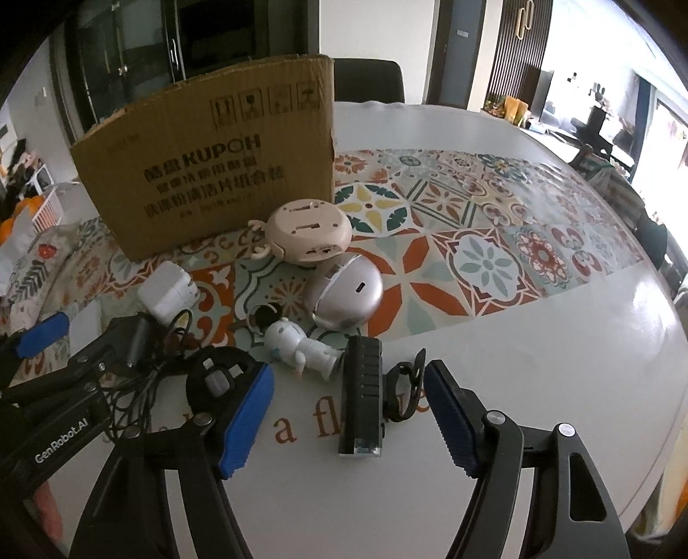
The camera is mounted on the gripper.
- Give me the depth of point 339,363. (Unit: meters) Leave out the unit.
= 0.170
- Relative to the round black puck at 219,379, how far back does point 435,98 sit? (Unit: meters) Leave out the unit.
= 2.628
- For this image, is the camera closer to the patterned mat at 486,258 or not, when compared with the round white table at 559,366? Return a boolean.
= False
- Along the viewing direction, how far away is the white figurine at 300,348? (Unit: meters) Leave out the unit.
= 0.155
- How far back from the lens is point 413,413? (Unit: meters) Leave out the unit.
= 0.146
- Give an estimate of the distance between the dark chair at 370,82 and the white figurine at 300,348. (Unit: meters) Leave out the unit.
= 0.809
- Check whether the distance from the camera to the silver egg-shaped gadget at 348,297 exceeds 0.068 metres. Return a boolean.
= True
- What's the camera's distance to the dark chair at 370,82? (Unit: meters) Leave out the unit.
= 0.600
